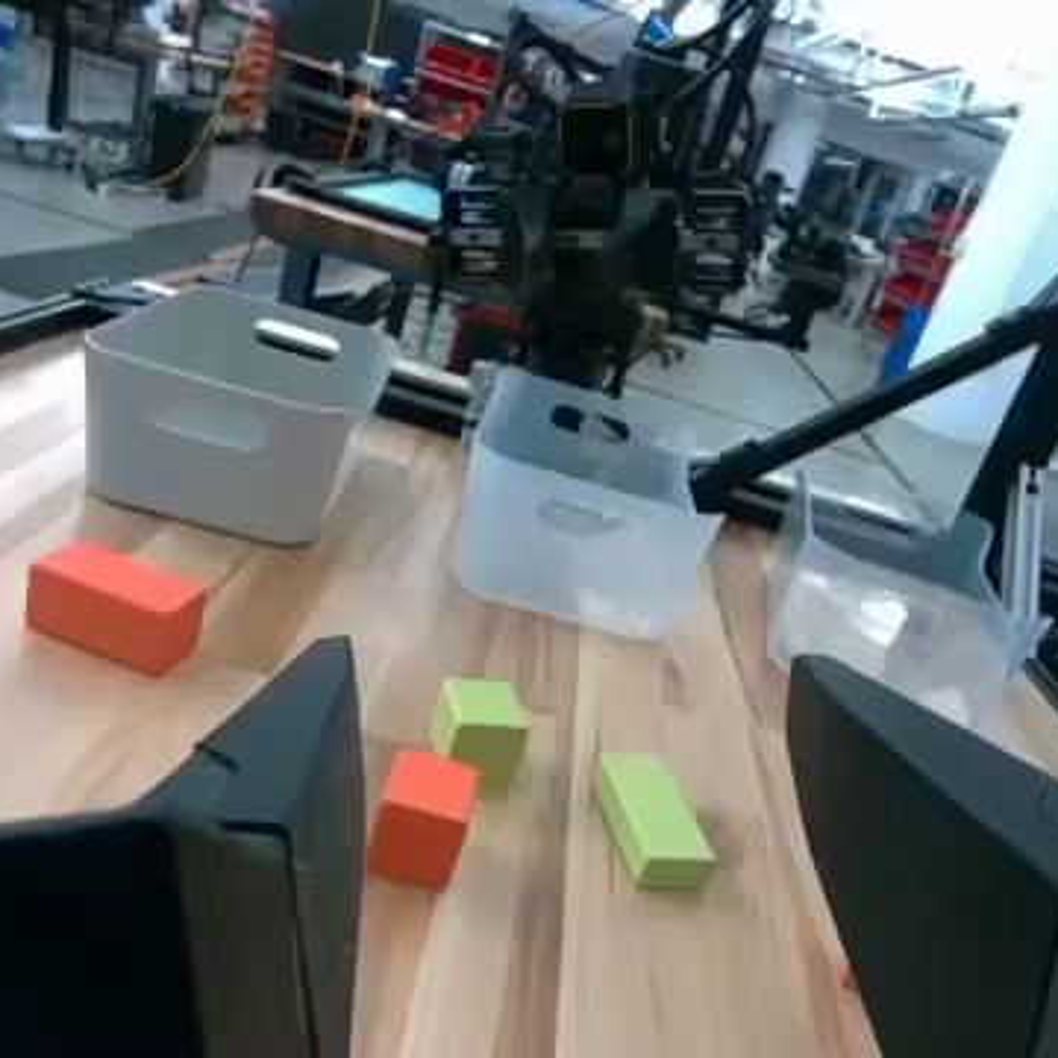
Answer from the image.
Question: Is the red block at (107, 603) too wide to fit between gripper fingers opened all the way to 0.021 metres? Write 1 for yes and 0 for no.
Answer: 1

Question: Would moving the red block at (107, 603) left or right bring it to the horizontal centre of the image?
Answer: Right.

